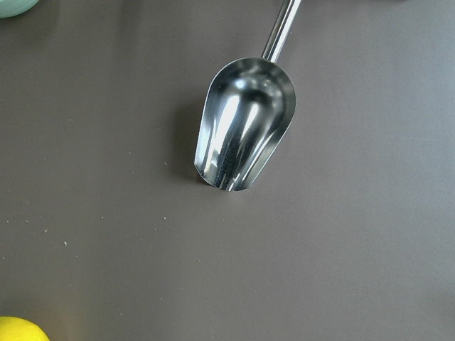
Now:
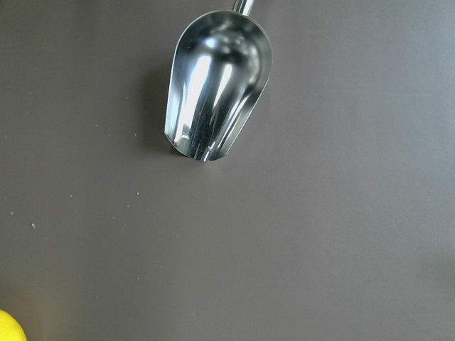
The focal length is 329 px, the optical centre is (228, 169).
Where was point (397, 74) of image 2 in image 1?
[408, 119]
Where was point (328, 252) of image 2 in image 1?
[341, 282]
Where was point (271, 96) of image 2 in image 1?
[291, 133]
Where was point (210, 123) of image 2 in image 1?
[236, 156]
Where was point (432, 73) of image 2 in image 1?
[440, 120]
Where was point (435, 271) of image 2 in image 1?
[440, 305]
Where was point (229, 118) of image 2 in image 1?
[255, 152]
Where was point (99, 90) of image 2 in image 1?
[134, 120]
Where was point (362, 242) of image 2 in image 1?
[372, 274]
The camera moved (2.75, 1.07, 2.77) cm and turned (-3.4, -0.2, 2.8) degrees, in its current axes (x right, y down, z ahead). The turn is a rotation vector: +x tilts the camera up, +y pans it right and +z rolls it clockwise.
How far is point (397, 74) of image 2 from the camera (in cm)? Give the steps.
Same point in image 1: (408, 119)
Lens distortion: small
Without the rotation = (408, 119) rotated by (3.4, 0.2, -2.8) degrees = (408, 90)
Parallax in y = 90 - 74 = 16 px
Pixels from centre = 90 - 169 = -79 px
Depth = (focal length · move down - pixels from centre · move ahead) / parallax = (329 · 1.07 - (-79) · 2.77) / 16 = (352.03 - (-218.83)) / 16 = 570.86 / 16 = 35.7 cm
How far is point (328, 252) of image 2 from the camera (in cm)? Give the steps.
Same point in image 1: (341, 282)
Lens distortion: small
Without the rotation = (341, 282) rotated by (3.4, 0.2, -2.8) degrees = (345, 255)
Parallax in x = 345 - 328 = 17 px
Pixels from centre = 345 - 228 = 117 px
Depth = (focal length · move right - pixels from centre · move ahead) / parallax = (329 · 2.75 - 117 · 2.77) / 17 = (904.75 - 324.09) / 17 = 580.66 / 17 = 34.2 cm
